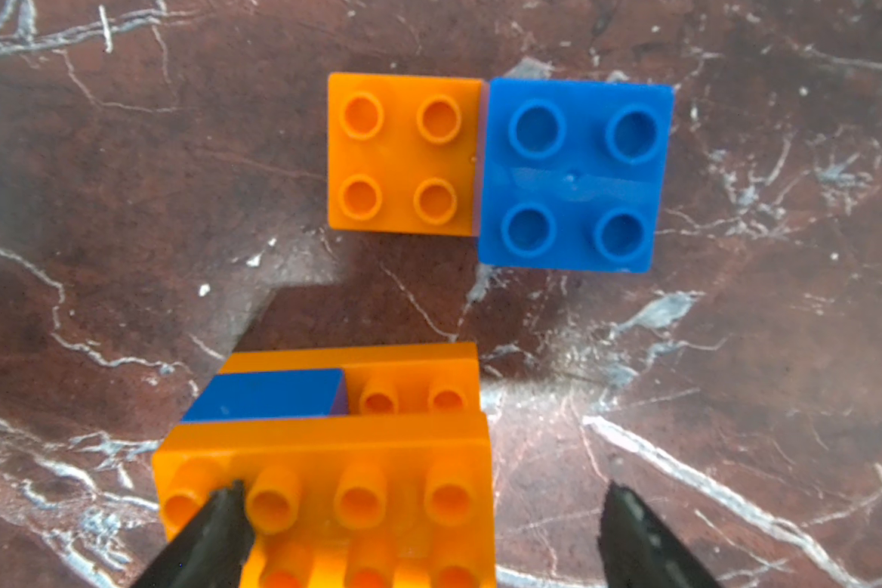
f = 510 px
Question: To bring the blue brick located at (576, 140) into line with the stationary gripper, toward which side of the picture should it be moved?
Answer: Left.

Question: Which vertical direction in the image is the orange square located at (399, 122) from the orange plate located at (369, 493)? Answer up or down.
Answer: Up.

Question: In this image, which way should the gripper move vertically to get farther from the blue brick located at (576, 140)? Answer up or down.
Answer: Down.

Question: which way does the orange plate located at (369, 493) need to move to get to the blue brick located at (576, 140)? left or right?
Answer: Right.

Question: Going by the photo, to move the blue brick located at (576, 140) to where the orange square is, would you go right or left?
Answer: Left.

